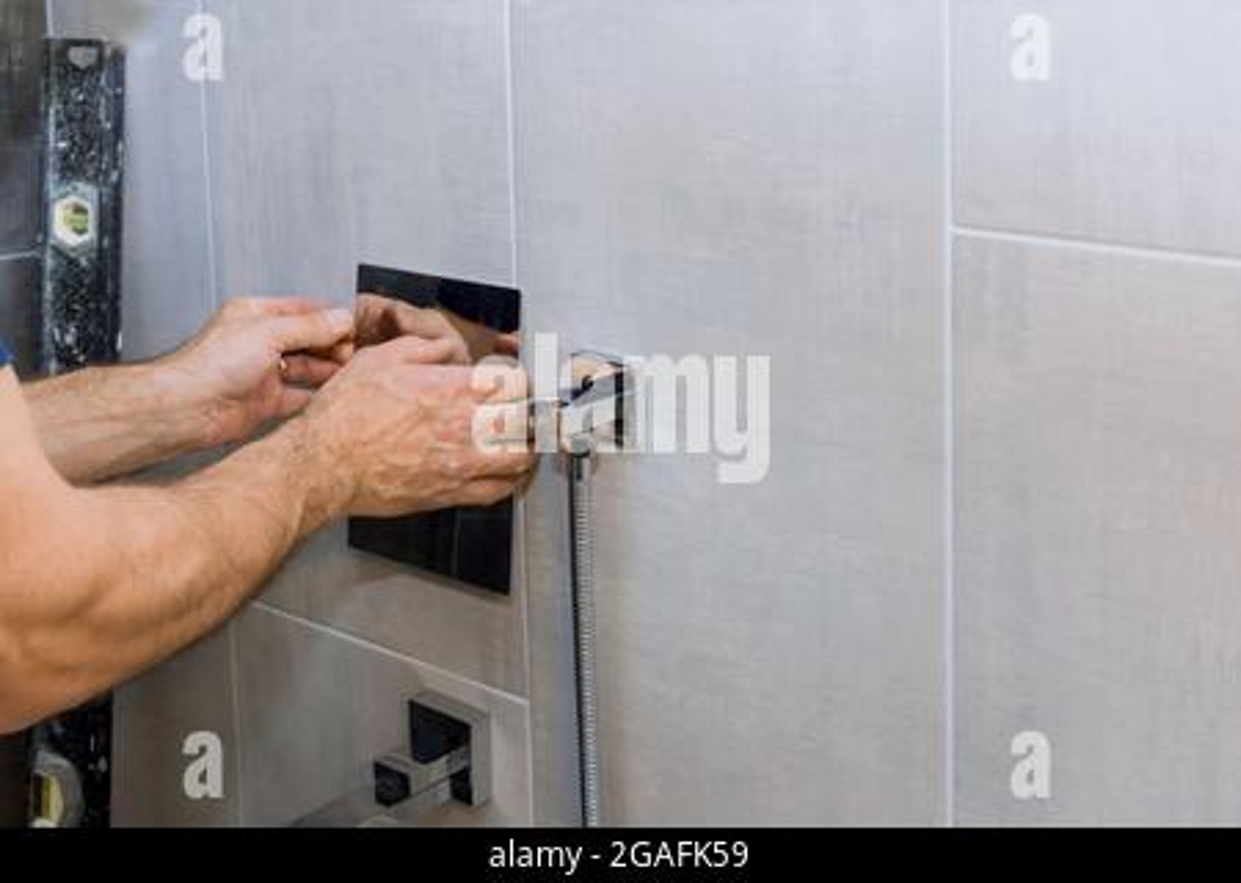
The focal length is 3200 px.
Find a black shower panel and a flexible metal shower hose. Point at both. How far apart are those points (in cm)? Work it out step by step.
Black shower panel: at (453, 528), depth ≈ 234.2 cm
Flexible metal shower hose: at (586, 636), depth ≈ 222.5 cm
Offset across the image ≈ 12.2 cm
Depth offset = 234.2 - 222.5 = 11.7 cm
Straight-line distance = √(offset across the image² + depth offset²) = √(12.2² + 11.7²) = 16.9 cm
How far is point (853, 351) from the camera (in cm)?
206.1
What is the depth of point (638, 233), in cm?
216.0
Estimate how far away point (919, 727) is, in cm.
209.1
